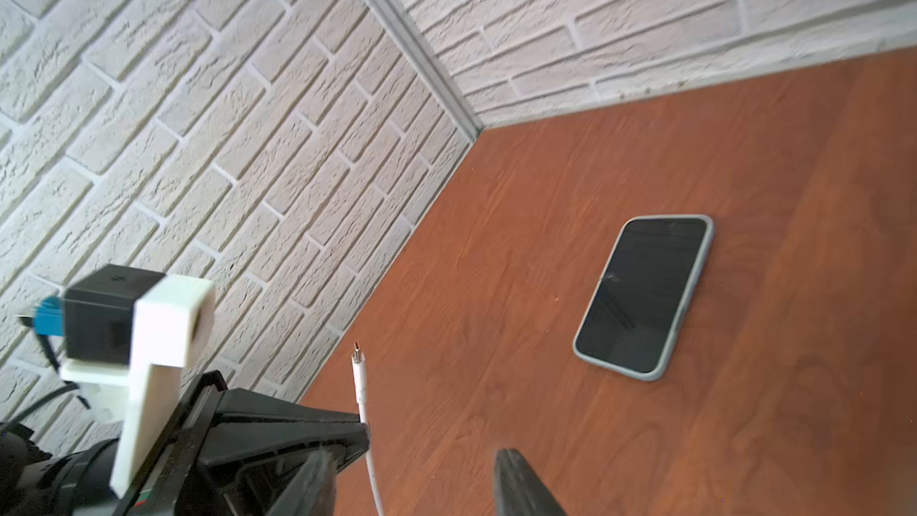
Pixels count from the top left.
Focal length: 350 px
Test item: indicate whether the phone at pixel (628, 329) is located left or right of the gripper.
right
In the direction the gripper is pointing, how far off is the phone at pixel (628, 329)? Roughly is fine. Say it as you would aloud.
nineteen centimetres
